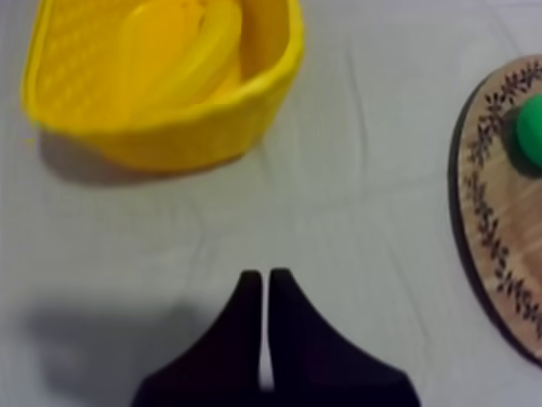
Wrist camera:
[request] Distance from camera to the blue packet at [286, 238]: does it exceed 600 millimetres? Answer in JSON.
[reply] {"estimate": null}
[request] Roughly how far is the spot at pixel [105, 223] from the spot at pixel [382, 241] in the actual scene in millimeters? A rough figure will do. Answer in JSON.
[reply] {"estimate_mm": 227}
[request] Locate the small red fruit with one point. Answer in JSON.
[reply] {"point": null}
[request] Can the camera see the banana right now? Answer in JSON.
[reply] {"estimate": true}
[request] what is distance of the spot at pixel [314, 188] to the camera
Give it in millimeters. A rough figure will do. Answer in JSON.
[reply] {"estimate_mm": 336}
